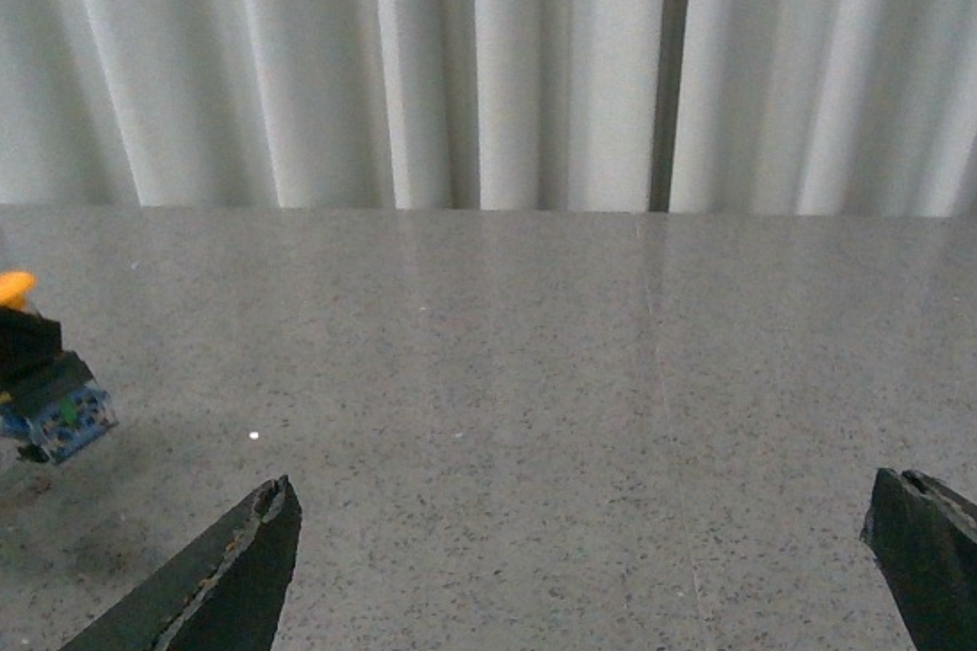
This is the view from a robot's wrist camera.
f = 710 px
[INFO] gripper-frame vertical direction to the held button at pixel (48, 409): down
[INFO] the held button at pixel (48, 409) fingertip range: 27.2 cm
